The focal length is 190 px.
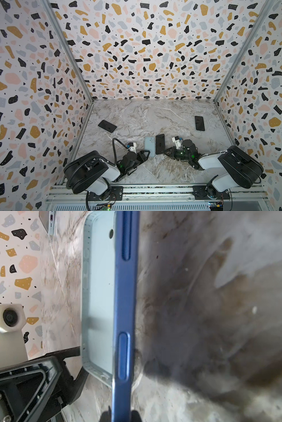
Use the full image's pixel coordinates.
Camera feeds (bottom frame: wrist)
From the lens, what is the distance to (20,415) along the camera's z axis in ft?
0.534

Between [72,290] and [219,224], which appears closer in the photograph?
[219,224]

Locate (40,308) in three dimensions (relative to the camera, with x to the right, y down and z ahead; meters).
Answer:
(-0.361, -0.026, 0.655)

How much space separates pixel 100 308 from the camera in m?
0.197

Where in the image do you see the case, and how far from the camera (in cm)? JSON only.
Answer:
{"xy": [99, 290], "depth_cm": 19.7}

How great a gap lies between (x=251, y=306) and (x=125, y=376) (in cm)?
5.9

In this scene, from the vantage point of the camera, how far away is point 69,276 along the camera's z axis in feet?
0.997

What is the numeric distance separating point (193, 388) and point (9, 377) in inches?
6.13

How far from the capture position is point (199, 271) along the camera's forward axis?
0.104 metres

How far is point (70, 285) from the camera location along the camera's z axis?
303 mm

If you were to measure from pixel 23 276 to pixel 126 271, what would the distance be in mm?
686

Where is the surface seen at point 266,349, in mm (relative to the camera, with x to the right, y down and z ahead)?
(49, 12, 82)

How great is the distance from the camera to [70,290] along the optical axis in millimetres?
308

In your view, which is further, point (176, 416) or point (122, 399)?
point (176, 416)

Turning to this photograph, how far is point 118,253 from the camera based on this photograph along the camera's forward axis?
63 mm

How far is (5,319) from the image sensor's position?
21.0 cm

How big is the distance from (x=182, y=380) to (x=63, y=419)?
354 millimetres

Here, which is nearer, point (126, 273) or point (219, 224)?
point (126, 273)
